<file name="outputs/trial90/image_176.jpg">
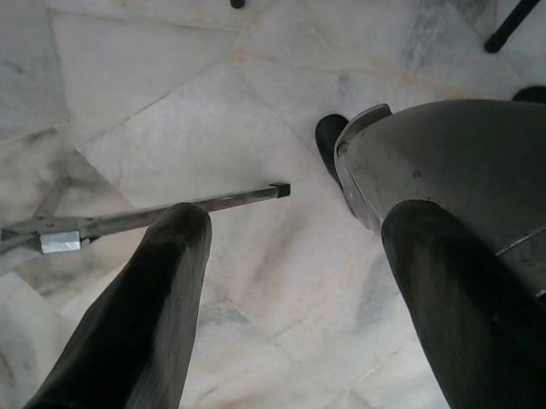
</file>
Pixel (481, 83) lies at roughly 0.551 m from the camera.
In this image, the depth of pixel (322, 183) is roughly 0.609 m.
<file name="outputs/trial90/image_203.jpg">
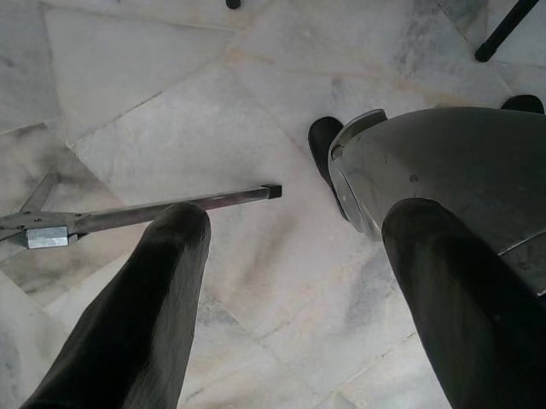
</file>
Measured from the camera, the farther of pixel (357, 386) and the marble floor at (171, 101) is pixel (357, 386).
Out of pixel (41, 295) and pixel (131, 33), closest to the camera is pixel (131, 33).
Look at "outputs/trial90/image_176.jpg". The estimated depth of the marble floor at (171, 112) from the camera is 0.605 m.
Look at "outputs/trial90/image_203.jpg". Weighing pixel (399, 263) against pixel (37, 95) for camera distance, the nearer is pixel (399, 263).
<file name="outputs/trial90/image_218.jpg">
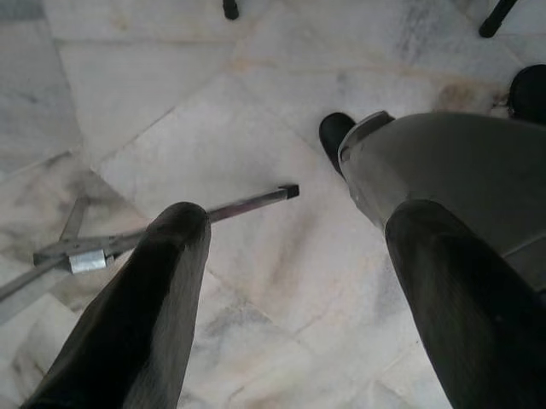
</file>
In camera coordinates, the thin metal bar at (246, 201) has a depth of 0.530 m.
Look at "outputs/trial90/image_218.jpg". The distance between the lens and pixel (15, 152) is 0.660 m.
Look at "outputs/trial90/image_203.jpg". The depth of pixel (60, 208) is 0.642 m.
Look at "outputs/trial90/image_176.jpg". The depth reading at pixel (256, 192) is 0.551 m.
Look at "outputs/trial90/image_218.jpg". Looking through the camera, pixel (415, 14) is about 0.542 m away.
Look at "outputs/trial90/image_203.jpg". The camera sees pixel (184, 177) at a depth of 0.616 m.
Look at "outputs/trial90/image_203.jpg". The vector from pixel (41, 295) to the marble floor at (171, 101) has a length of 0.481 m.
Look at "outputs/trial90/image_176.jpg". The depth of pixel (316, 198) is 0.615 m.
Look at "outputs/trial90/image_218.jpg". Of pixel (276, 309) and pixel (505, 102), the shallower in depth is pixel (505, 102).
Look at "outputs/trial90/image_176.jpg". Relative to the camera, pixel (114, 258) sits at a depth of 0.679 m.
